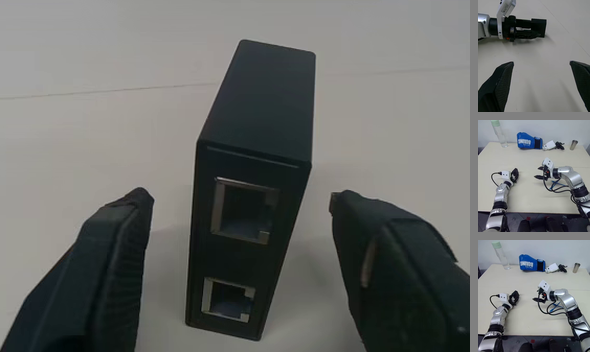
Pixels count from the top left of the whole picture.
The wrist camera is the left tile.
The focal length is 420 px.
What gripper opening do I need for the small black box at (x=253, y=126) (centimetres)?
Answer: 2.1
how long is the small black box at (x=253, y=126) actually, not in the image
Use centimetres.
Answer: 8.2
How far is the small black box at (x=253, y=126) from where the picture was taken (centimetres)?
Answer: 8.3
